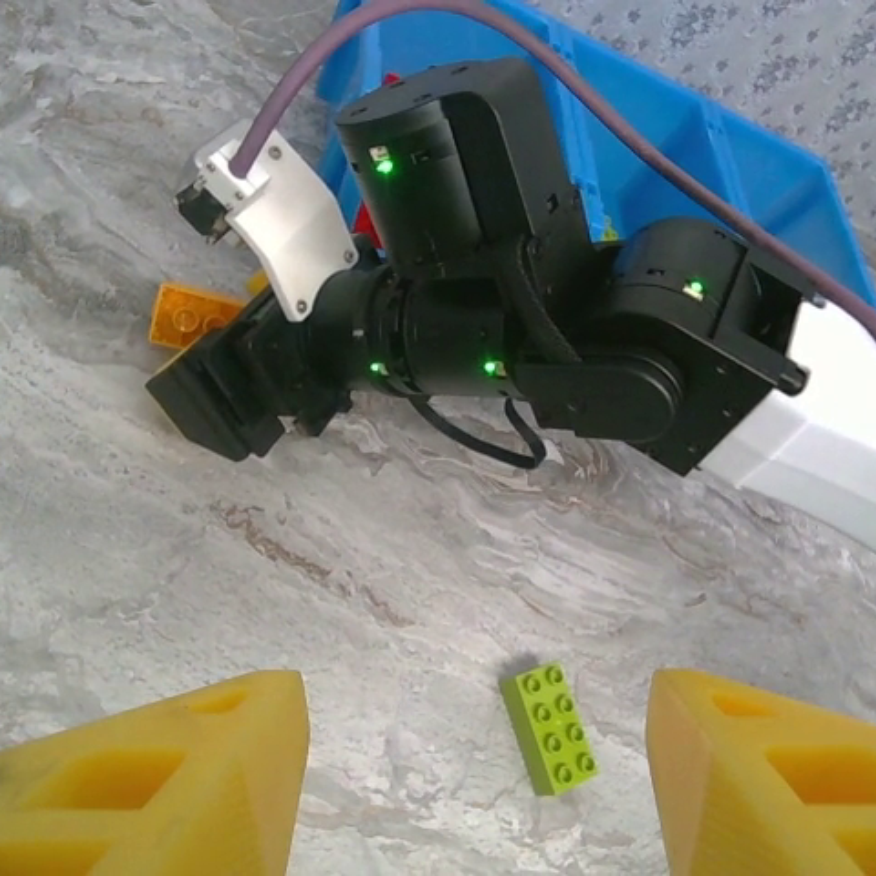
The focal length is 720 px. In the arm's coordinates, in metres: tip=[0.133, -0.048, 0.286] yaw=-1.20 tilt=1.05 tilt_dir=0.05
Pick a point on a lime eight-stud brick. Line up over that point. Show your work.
Lime eight-stud brick: pixel (541, 707)
Spot straight below the gripper: (172, 801)
Offset right in the picture ≈ 0.177 m
Offset up in the picture ≈ 0.049 m
Picture right, in the arm's axes = (cos(yaw), sin(yaw)) = (cos(-1.20), sin(-1.20)) = (0.362, -0.932)
Picture up, in the arm's axes = (-sin(yaw), cos(yaw)) = (0.932, 0.362)
Move = offset right × picture right + offset up × picture up = 0.177 × (0.362, -0.932) + 0.049 × (0.932, 0.362) = (0.110, -0.147) m
Goal = tip + move = (0.133, -0.048) + (0.110, -0.147) = (0.243, -0.195) m
Length of the move = √(0.110² + (-0.147)²) = 0.184 m
Lined up before moving (within 0.02 m)? 0.184 ≥ 0.02, so no
